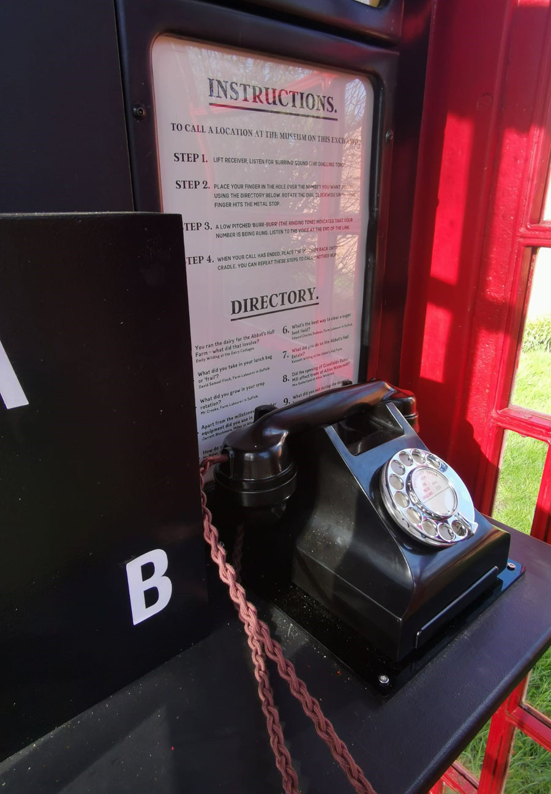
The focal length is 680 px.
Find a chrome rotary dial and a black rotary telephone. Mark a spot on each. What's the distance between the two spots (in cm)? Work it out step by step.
Chrome rotary dial: pixel (427, 498), depth ≈ 49.5 cm
Black rotary telephone: pixel (360, 521), depth ≈ 47.8 cm
Difference in the image plane ≈ 5.2 cm
Depth difference = 49.5 - 47.8 = 1.7 cm
Distance = sqrt(difference in the image plane^2 + depth difference^2) = sqrt(5.2^2 + 1.7^2) = 5.5 cm
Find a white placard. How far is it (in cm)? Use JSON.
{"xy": [264, 223], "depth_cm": 55.2}
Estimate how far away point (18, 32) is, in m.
0.387
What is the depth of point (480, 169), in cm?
57.5
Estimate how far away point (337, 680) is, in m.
0.444
